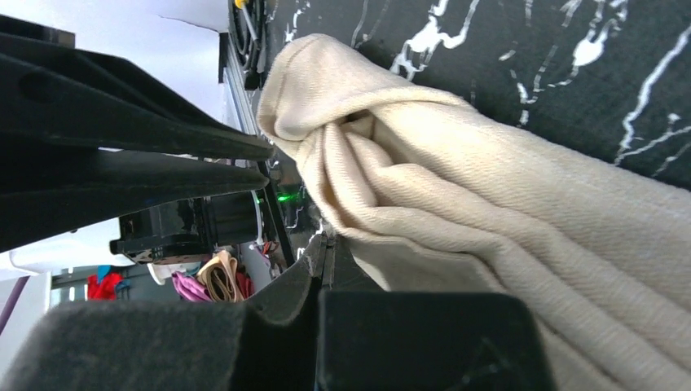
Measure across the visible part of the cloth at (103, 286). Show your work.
True span: about 16.3 cm
Edges: (87, 286), (115, 286)
Span in the image = 115 - 87 = 28 px
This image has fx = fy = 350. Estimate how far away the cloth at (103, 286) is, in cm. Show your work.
Depth = focal length * true span / span in the image = 350 * 16.3 / 28 = 203.8 cm
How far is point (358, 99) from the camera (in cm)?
13.2
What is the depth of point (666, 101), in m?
0.07
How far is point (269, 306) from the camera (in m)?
0.07
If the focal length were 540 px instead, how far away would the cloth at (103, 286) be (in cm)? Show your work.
Depth = focal length * true span / span in the image = 540 * 16.3 / 28 = 314.4 cm
